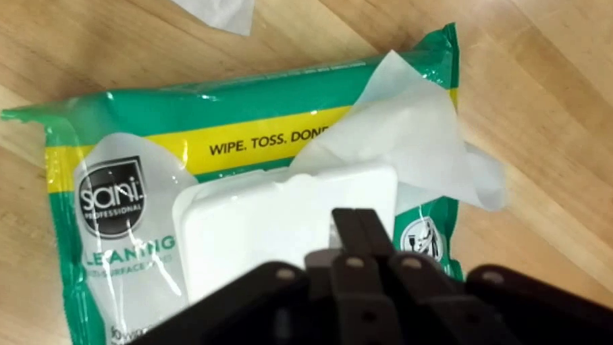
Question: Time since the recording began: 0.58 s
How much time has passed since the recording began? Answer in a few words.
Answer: 0.58 s

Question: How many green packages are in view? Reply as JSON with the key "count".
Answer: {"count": 1}

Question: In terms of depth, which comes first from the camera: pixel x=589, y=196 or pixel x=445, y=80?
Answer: pixel x=445, y=80

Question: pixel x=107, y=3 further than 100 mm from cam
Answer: yes

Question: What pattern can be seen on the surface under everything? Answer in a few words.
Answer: Light wood grain

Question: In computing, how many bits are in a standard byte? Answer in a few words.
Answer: Eight bits

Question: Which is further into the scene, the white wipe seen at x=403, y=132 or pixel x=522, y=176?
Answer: pixel x=522, y=176

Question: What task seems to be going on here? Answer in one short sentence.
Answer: A gripper seems to be handling a pack of cleaning wipes.

